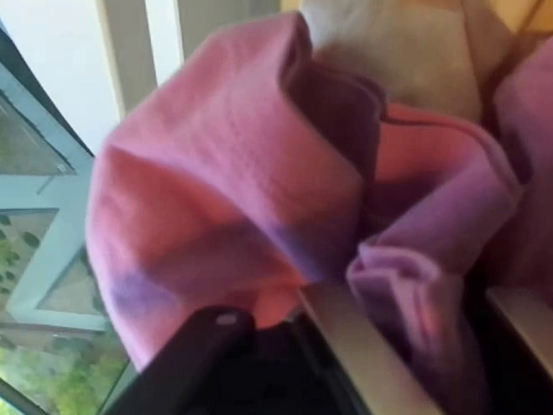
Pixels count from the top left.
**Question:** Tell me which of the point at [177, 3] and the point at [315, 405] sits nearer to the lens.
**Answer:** the point at [315, 405]

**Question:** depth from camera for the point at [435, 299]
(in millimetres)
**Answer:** 116 mm

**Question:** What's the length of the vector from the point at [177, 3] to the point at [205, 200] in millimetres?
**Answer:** 252 mm

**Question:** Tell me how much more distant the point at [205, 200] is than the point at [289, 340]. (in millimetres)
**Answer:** 28 mm

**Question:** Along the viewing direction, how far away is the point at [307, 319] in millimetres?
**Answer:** 121 mm

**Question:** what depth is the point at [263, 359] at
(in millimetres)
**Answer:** 111 mm

